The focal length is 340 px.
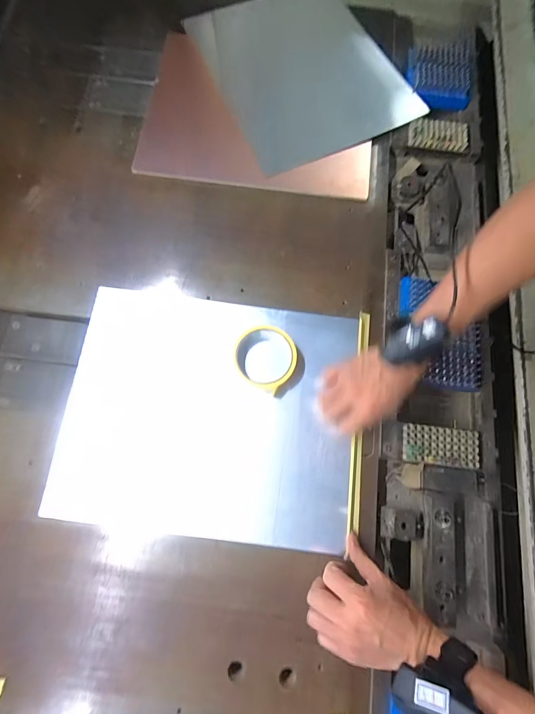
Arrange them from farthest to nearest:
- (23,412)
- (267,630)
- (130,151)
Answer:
(130,151), (23,412), (267,630)

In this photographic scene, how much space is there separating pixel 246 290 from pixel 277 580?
40.2cm

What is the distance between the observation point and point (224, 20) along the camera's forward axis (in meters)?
0.738

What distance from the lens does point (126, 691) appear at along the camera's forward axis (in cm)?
40.8

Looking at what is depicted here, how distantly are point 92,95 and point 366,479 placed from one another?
808 mm

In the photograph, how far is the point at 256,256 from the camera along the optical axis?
0.541 metres

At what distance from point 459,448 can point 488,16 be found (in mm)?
929

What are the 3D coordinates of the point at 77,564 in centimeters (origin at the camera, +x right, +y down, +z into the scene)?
(-24.2, 26.4, 43.5)

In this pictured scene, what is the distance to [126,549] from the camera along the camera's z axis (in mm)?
441

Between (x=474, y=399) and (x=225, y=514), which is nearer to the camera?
(x=225, y=514)

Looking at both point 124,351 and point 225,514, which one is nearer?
point 225,514

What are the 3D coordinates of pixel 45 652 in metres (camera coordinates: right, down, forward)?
(-0.268, 0.357, 0.413)

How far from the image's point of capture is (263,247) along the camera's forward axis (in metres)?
0.545

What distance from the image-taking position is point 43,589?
42.8 cm

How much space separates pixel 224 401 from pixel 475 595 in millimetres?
437

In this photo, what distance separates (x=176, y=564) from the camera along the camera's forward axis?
439 millimetres

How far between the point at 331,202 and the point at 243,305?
237mm

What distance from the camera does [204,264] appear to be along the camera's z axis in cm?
53.5

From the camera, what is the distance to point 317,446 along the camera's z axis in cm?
47.8

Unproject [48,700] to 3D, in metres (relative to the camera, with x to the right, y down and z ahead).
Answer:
(-0.257, 0.402, 0.400)

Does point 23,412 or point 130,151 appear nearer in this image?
point 23,412

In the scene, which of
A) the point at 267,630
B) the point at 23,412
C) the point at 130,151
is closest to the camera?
the point at 267,630

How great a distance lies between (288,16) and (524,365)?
0.847m
